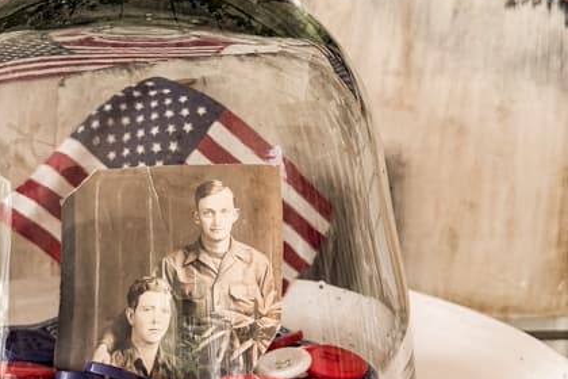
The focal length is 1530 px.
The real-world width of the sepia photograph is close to 8.1 cm.
